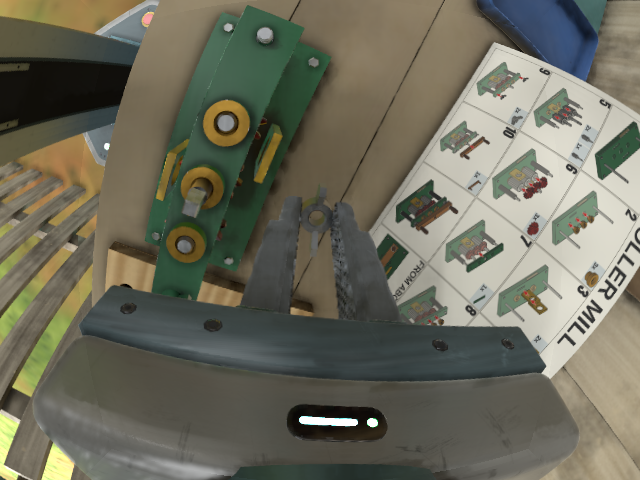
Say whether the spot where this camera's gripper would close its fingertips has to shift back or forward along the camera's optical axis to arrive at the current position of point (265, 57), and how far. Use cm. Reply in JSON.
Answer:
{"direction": "back", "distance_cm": 2.5}

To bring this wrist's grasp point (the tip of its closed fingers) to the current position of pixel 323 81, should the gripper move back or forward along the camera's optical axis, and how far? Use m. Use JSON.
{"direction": "forward", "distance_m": 0.119}

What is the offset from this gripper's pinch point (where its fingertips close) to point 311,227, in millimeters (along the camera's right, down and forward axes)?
(-3, 8, -2)

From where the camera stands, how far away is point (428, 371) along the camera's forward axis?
0.216ft

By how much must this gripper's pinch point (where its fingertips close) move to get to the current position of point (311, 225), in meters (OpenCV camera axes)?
(-0.003, 0.007, -0.003)

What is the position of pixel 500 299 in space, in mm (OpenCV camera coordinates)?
(201, 66, 299)

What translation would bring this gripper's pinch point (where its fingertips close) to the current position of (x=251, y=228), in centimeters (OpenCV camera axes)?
(-8.2, 0.2, 16.6)

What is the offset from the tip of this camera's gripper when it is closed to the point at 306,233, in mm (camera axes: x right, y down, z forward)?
(-16, 8, 207)

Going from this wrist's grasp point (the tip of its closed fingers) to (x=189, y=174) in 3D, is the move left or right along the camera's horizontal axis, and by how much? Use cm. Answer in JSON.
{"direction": "left", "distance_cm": 9.0}

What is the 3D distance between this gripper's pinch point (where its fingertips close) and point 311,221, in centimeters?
0.5

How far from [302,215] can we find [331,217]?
0.02 metres

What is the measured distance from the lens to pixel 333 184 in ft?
1.27

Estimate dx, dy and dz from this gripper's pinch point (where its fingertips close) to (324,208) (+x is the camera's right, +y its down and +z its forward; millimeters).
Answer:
(5, -4, -8)

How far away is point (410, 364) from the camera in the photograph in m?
0.07

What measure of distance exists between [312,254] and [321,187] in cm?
4.6

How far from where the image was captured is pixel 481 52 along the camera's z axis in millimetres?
329

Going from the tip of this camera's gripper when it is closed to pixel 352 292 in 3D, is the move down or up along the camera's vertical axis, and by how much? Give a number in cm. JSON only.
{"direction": "down", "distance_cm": 3.6}

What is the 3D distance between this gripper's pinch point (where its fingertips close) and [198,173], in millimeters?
89

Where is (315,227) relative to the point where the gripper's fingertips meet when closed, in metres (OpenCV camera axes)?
(-0.001, 0.008, -0.002)
